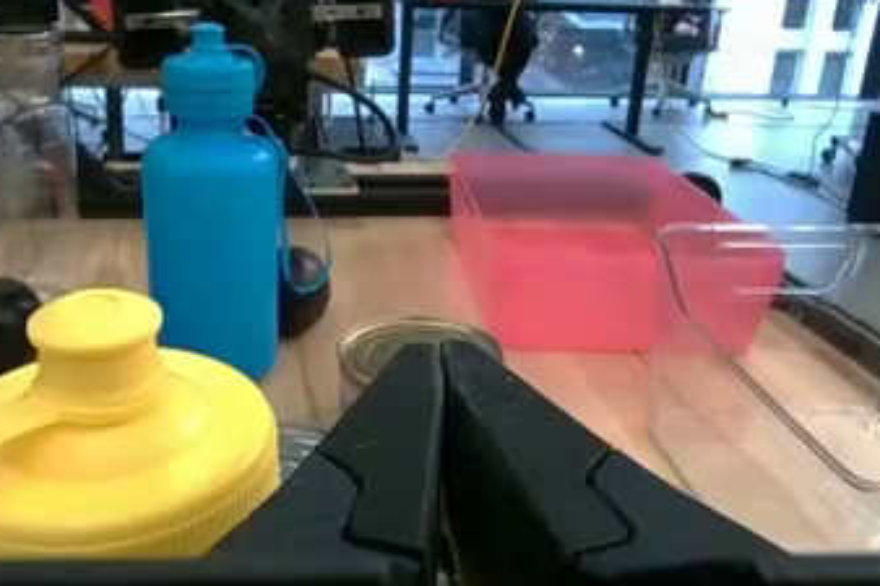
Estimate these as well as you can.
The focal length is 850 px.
will need to grip the cap at (212,76), how wide is it
4.9 cm.

